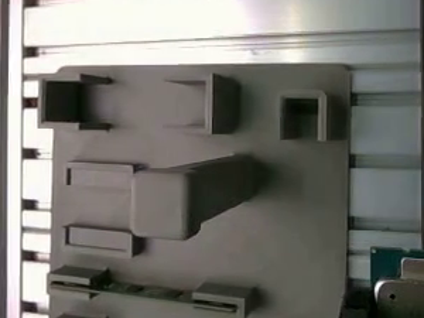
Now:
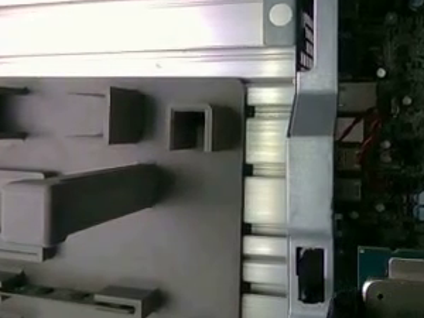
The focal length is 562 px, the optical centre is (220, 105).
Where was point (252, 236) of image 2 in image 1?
[356, 231]
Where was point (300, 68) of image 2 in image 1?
out of view
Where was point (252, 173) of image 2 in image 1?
[355, 164]
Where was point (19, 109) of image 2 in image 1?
[101, 99]
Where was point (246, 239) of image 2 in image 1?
[351, 234]
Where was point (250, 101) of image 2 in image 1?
[355, 88]
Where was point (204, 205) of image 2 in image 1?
[306, 198]
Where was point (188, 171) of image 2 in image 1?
[287, 163]
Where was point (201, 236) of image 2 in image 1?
[303, 231]
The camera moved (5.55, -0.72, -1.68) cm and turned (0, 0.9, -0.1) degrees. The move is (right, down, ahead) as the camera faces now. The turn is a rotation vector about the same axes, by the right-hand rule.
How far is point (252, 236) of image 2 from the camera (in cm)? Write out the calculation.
Same point in image 1: (356, 231)
Lens distortion: small
Corrected for the turn = (356, 231) rotated by (0, -0.9, 0.1) degrees = (346, 231)
Shift in x = 346 − 252 = 94 px
Pixels from centre = 346 − 220 = 126 px
Depth = (focal length × move right − pixels from centre × move ahead) / shift = (562 × 5.55 − 126 × (-1.68)) / 94 = (3119.1 − (-211.68)) / 94 = 3330.78 / 94 = 35.4 cm
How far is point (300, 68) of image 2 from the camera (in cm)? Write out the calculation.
Same point in image 1: out of view, so can't triangulate
Depth ≈ 20.1 cm
